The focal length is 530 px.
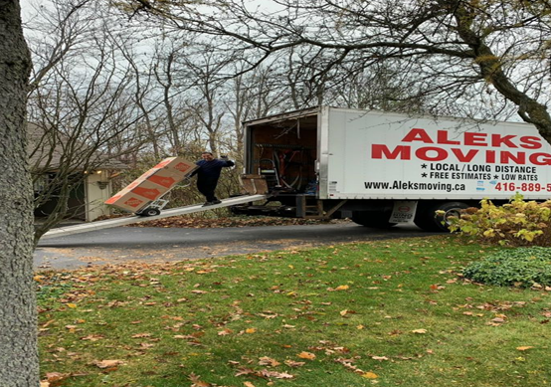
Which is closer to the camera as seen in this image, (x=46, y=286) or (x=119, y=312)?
(x=119, y=312)

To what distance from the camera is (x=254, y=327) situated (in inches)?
198

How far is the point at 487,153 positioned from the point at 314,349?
1155cm

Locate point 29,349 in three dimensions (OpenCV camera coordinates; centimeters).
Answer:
(-113, 72, 242)

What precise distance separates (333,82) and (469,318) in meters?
3.69

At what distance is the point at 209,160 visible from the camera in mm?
12879

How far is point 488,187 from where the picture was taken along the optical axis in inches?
571

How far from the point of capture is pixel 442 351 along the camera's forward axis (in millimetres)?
4414

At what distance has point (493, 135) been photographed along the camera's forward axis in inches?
566

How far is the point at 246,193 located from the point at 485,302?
869 cm

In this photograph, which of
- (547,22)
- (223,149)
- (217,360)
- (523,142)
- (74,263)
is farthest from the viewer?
(223,149)

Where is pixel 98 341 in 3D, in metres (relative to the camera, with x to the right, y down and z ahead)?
(-1.52, 1.28, 4.56)

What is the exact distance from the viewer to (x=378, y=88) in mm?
7431

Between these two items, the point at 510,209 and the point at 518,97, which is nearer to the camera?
the point at 518,97

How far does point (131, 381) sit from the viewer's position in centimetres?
368

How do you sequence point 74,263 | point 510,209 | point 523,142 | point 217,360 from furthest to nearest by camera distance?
point 523,142
point 510,209
point 74,263
point 217,360

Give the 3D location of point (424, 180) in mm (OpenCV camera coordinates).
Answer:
(3838, -334, 13731)

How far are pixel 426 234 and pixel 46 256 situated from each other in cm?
942

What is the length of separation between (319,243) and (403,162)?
318cm

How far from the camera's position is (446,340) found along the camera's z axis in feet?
15.4

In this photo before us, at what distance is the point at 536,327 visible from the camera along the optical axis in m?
5.07

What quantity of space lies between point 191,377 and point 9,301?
5.70ft

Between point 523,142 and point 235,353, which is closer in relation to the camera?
point 235,353
